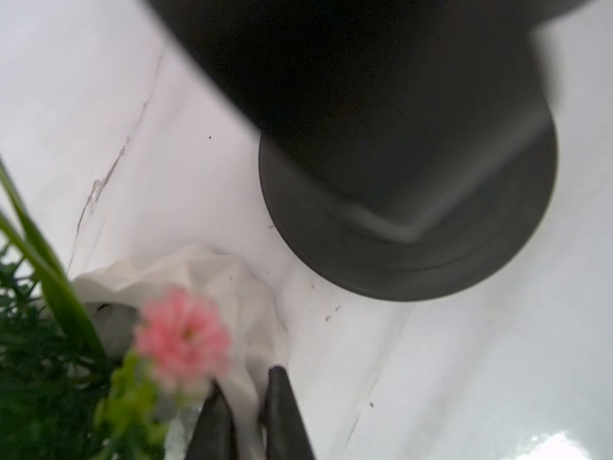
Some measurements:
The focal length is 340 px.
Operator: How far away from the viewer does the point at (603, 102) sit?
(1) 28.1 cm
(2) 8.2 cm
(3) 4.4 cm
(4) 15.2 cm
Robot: (4)
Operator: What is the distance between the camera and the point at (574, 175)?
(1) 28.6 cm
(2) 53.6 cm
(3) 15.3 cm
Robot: (3)
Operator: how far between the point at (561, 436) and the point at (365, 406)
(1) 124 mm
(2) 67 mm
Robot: (2)
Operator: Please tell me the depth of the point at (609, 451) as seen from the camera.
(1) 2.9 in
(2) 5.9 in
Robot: (2)
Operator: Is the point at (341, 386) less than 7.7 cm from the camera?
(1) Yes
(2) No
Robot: (2)
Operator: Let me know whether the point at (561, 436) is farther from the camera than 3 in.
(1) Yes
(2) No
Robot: (1)
